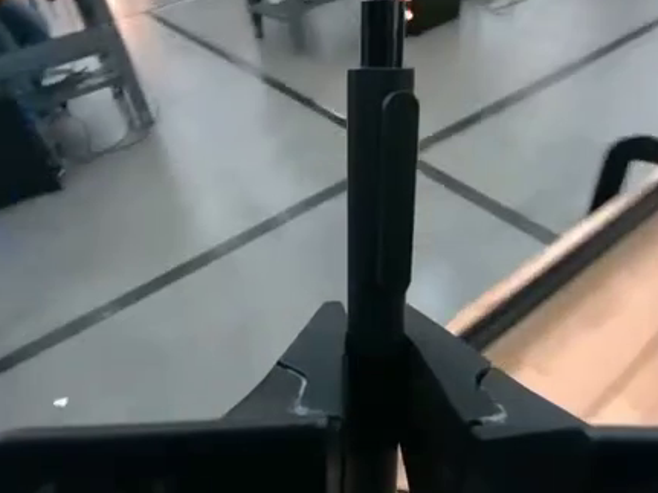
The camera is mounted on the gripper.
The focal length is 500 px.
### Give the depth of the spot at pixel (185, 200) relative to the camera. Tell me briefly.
Roughly 2.33 m.

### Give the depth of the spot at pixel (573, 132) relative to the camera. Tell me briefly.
Roughly 2.37 m.

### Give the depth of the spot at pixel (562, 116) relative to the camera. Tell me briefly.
Roughly 2.48 m.

